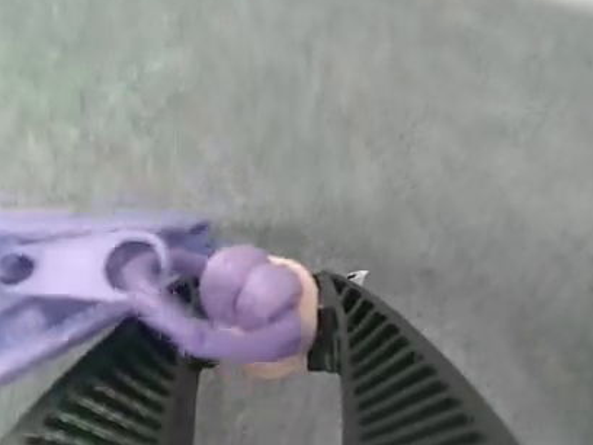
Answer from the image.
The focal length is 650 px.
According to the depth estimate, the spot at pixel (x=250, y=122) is 31 cm from the camera.
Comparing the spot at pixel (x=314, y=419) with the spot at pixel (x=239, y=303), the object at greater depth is the spot at pixel (x=314, y=419).
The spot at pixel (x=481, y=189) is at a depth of 29 cm.
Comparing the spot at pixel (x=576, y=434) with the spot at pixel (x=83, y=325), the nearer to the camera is the spot at pixel (x=83, y=325).
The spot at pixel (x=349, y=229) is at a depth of 29 cm.
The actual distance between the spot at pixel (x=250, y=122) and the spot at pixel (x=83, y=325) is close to 23 cm.
